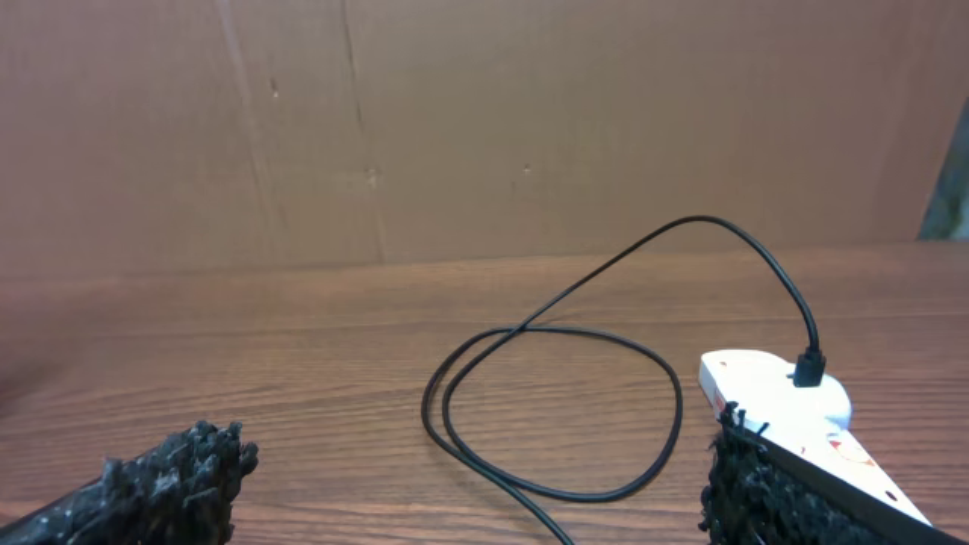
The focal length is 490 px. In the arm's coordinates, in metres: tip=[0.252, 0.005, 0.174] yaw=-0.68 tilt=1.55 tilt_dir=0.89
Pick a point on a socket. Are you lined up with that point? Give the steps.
Socket: pixel (788, 397)
Going straight down, the gripper lands: below the picture
Offset right in the picture: about 0.172 m
Offset up in the picture: about 0.157 m
Picture right, in the arm's axes = (cos(yaw), sin(yaw)) = (cos(-0.68), sin(-0.68)) = (0.778, -0.629)
Picture up, in the arm's axes = (-sin(yaw), cos(yaw)) = (0.629, 0.778)
Move = offset right * picture right + offset up * picture up = 0.172 * (0.778, -0.629) + 0.157 * (0.629, 0.778) = (0.233, 0.014) m
Target = tip + move = (0.252, 0.005) + (0.233, 0.014) = (0.485, 0.019) m
Length of the move = sqrt(0.233^2 + 0.014^2) = 0.233 m
Lined up (within 0.02 m)? 0.233 >= 0.02, so no
